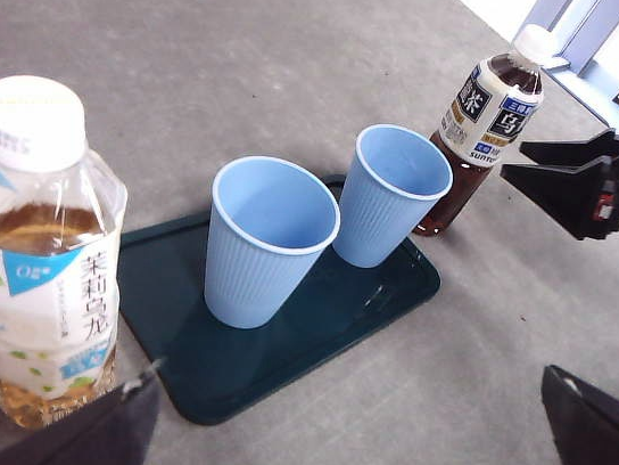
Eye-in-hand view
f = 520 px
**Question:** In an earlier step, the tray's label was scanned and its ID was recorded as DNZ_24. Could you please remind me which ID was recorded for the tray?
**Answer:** DNZ_24

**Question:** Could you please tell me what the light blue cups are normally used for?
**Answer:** Holding drinks

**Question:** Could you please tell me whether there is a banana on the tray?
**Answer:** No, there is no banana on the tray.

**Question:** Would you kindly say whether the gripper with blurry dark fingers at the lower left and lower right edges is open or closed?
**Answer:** It is open

**Question:** Is the dark bottle at (485, 127) less than 70 cm from where the fingers end?
**Answer:** Yep

